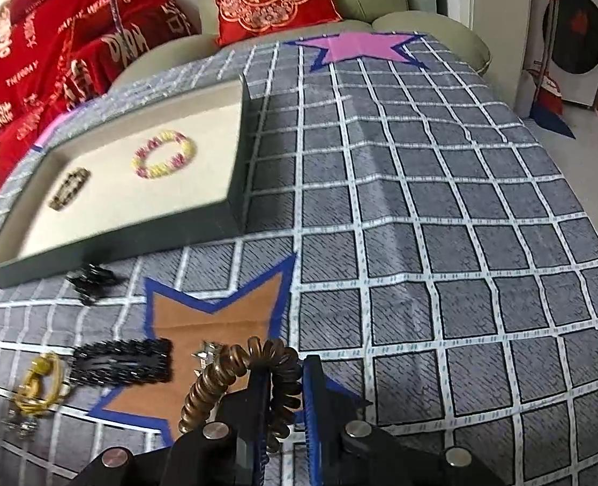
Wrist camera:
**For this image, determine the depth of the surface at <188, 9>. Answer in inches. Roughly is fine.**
52 inches

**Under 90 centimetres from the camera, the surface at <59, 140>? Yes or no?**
yes

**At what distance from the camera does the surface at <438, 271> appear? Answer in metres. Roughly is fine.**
0.18 metres

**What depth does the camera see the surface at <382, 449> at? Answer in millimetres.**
61 millimetres

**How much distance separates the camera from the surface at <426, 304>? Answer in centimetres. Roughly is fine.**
17 centimetres

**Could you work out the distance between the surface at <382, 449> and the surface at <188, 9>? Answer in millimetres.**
1886 millimetres

